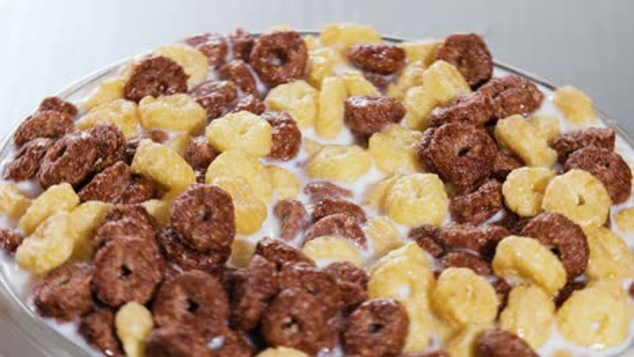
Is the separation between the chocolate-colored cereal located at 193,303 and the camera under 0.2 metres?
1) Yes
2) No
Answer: 2) No
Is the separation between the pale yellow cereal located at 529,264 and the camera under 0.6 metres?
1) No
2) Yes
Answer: 2) Yes
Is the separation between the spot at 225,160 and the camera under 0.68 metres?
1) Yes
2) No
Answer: 1) Yes
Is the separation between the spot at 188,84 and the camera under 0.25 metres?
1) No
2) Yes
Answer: 1) No
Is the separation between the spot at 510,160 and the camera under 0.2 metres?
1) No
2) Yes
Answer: 1) No
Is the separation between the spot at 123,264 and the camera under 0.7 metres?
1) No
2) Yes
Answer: 2) Yes
